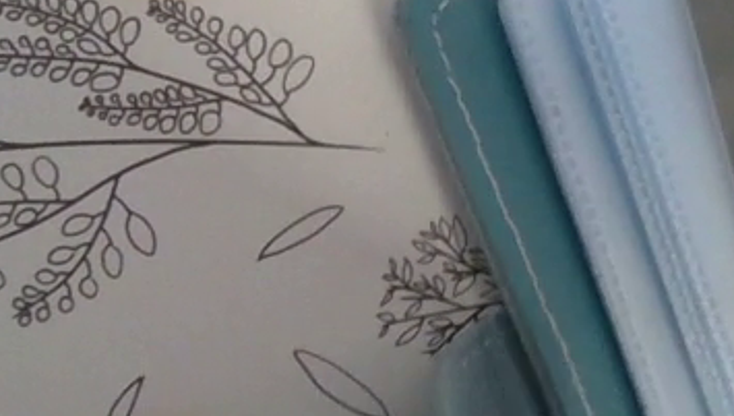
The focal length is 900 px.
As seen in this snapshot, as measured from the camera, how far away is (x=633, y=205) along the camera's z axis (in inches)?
3.93

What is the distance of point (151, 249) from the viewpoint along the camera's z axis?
10.1cm

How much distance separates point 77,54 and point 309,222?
0.031m

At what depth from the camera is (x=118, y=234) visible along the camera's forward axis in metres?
0.100

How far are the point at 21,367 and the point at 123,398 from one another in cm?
1.1

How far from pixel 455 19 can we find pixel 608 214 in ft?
0.093

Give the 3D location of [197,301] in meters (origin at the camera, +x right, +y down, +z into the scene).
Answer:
(-0.018, 0.010, 0.102)

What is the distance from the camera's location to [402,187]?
0.107 m

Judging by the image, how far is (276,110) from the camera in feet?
0.339

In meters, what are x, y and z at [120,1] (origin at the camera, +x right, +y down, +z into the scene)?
(-0.026, -0.023, 0.099)

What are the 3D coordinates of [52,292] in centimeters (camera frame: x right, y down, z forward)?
(-3.3, 0.9, 9.9)

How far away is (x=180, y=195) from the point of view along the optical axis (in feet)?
0.332

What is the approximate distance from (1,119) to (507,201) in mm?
55

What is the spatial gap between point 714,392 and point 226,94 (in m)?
0.066

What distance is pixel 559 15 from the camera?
9.7cm

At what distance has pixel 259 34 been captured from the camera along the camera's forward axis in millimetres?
103

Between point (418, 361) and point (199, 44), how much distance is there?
0.146 feet

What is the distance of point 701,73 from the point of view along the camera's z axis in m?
0.099
